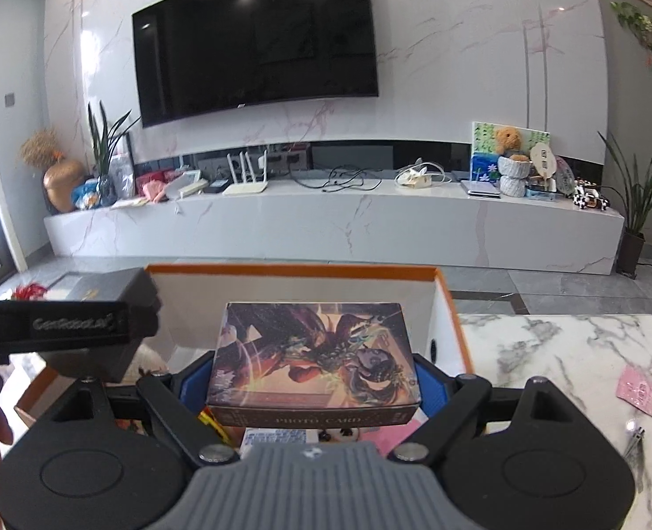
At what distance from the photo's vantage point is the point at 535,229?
117.9cm

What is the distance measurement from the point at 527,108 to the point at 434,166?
54.4 centimetres

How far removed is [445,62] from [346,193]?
74.0 cm

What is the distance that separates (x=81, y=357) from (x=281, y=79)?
140.2 centimetres

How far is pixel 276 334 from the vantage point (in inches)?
4.98

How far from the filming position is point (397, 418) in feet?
0.365

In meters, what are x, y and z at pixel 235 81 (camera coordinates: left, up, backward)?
(0.393, 0.818, -1.269)

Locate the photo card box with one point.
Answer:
(312, 360)

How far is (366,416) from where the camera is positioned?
0.108m

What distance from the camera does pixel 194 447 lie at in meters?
0.055

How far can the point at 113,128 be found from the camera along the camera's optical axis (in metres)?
1.508

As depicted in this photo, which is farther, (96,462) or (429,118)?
(429,118)

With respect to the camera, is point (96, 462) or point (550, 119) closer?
point (96, 462)

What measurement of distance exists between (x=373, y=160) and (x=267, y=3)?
889 mm

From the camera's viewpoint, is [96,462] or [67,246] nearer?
[96,462]

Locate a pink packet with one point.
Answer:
(642, 391)

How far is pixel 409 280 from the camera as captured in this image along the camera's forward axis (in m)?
0.279

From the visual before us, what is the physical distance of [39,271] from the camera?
1614mm

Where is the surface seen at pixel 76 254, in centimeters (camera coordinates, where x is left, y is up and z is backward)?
(164.5, 9.0, -173.9)
